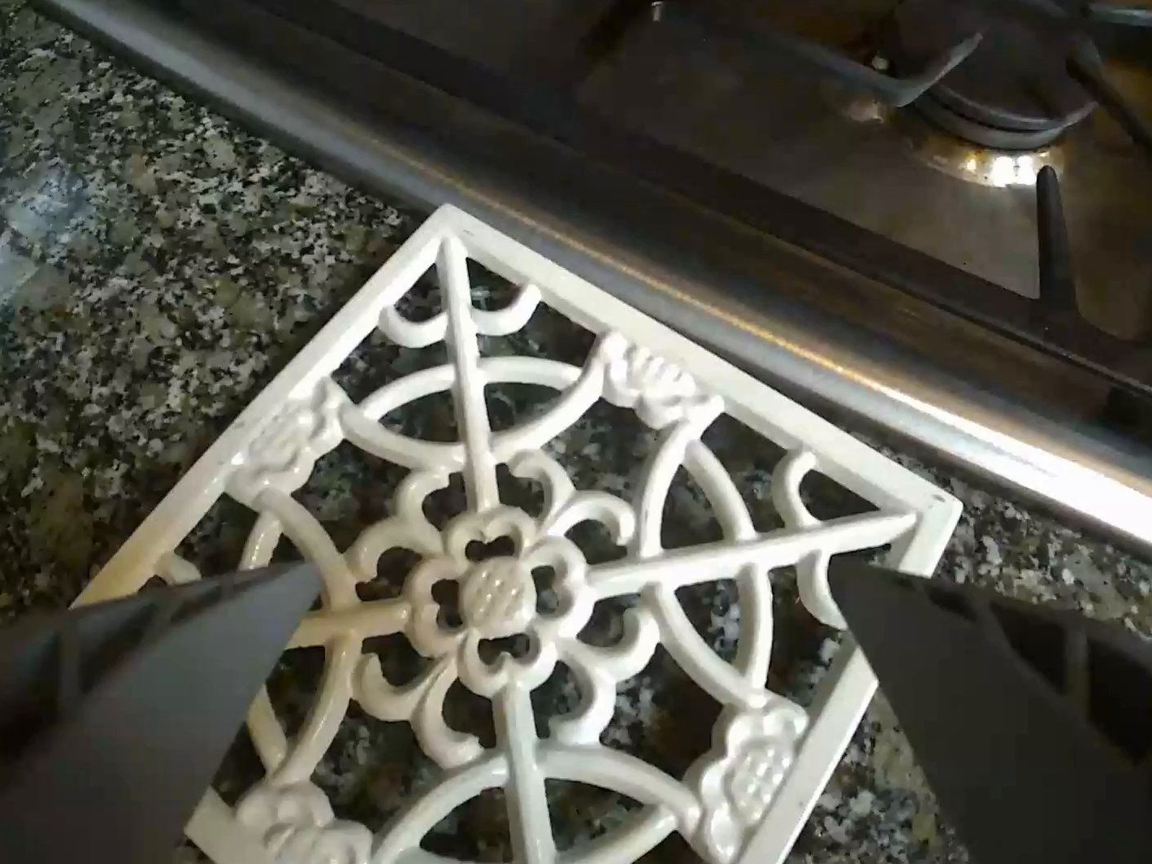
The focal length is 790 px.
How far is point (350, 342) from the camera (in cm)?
22.2
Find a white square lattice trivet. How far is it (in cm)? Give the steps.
Location: (497, 595)
Endpoints: (204, 454), (793, 842)
Span in the image = √((793 - 204)² + (842 - 454)²) = 705 px
True span ≈ 17.1 cm
Distance from the camera = focal length · true span / span in the image = 790 · 17.1 / 705 = 19.2 cm
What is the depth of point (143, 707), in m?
0.076
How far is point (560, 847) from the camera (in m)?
0.170
